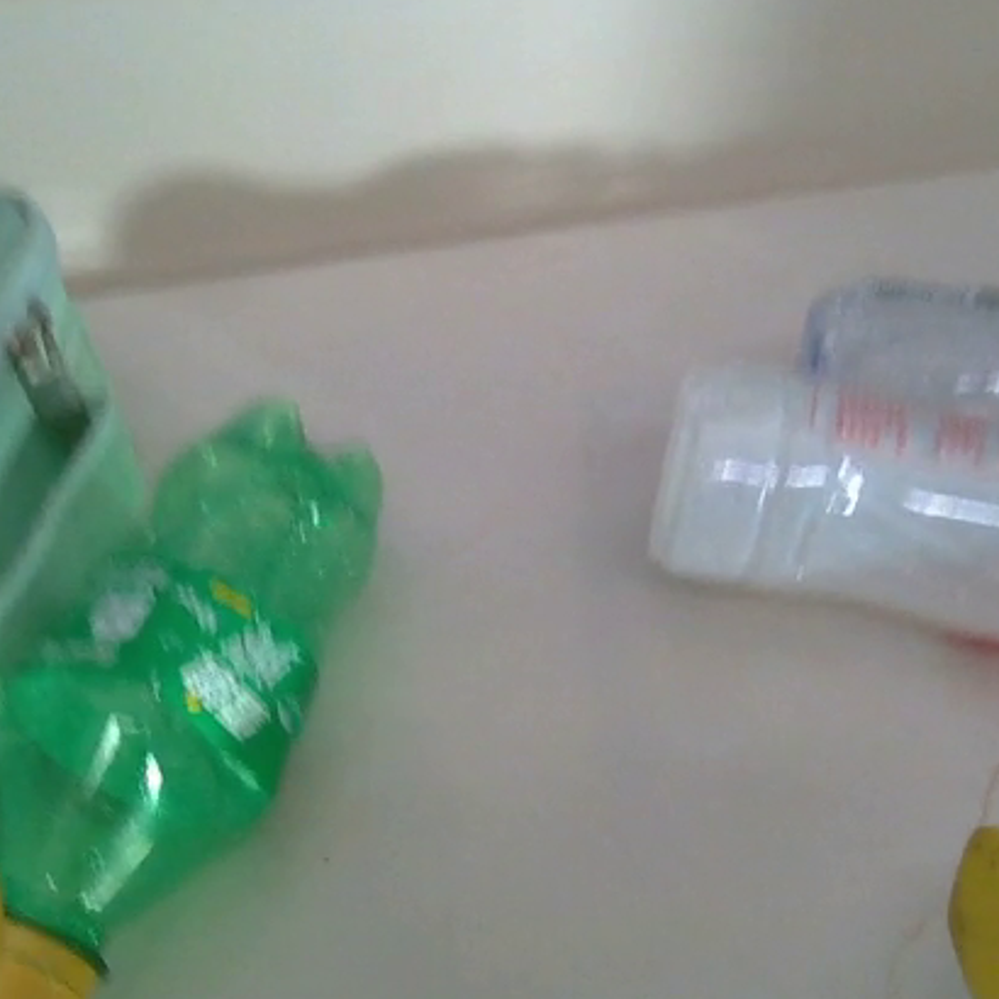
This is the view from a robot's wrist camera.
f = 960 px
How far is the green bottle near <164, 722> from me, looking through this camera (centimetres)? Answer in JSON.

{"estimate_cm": 19.3}

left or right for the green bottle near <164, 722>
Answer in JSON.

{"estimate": "left"}

